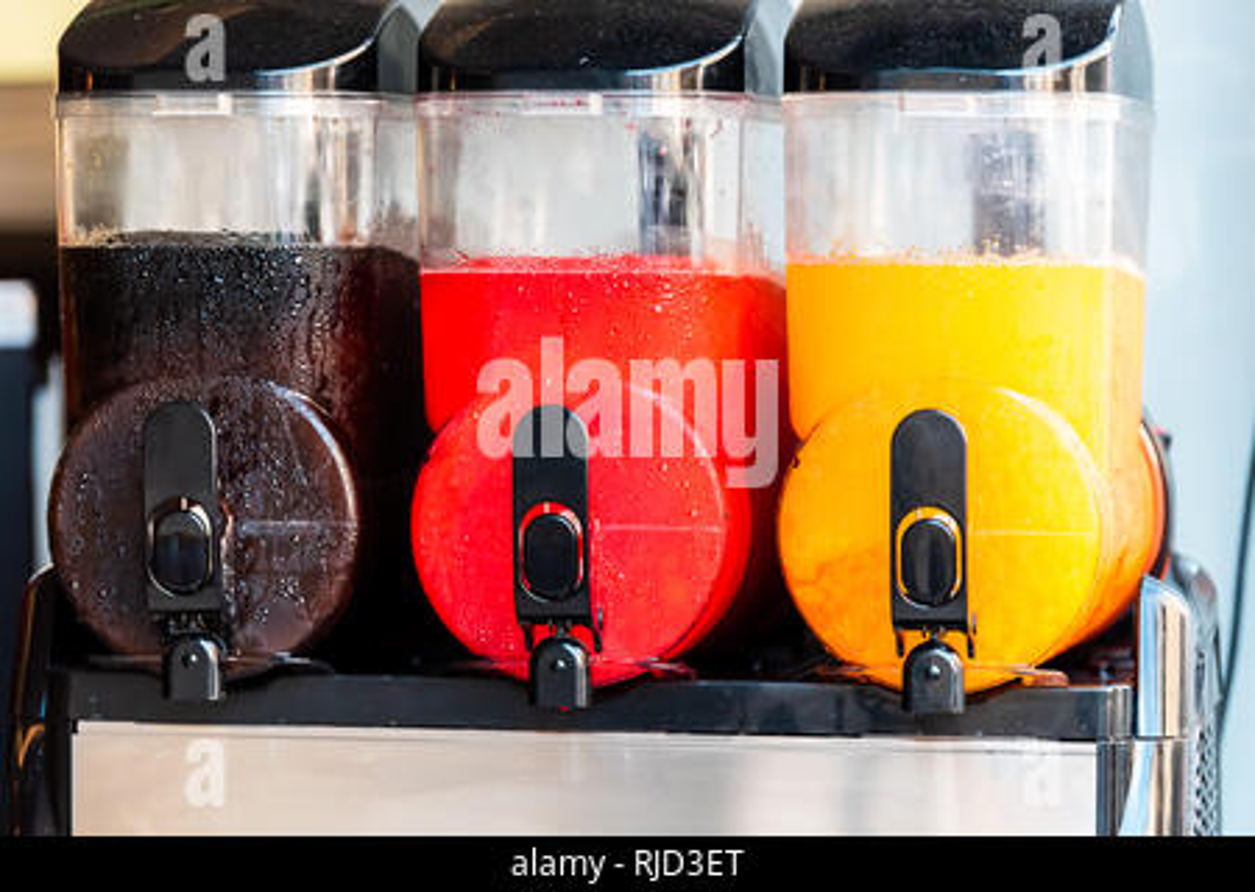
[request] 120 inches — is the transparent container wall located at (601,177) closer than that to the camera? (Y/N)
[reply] Y.
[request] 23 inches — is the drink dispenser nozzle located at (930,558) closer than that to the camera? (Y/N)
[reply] N.
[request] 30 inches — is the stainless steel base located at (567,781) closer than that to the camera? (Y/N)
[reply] N.
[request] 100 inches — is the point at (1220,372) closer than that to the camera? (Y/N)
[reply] Y.
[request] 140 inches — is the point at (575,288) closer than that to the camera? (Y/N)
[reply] Y.
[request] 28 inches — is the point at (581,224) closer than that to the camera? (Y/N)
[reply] N.
